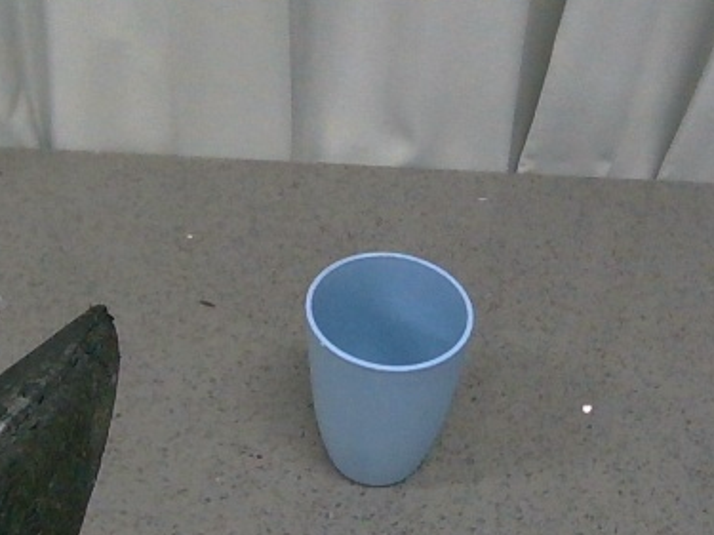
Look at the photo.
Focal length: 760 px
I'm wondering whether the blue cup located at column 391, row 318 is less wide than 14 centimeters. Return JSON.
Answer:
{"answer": true}
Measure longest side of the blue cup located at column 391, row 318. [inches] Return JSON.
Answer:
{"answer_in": 4.7}
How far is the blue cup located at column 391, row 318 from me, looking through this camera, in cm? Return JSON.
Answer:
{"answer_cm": 41.1}
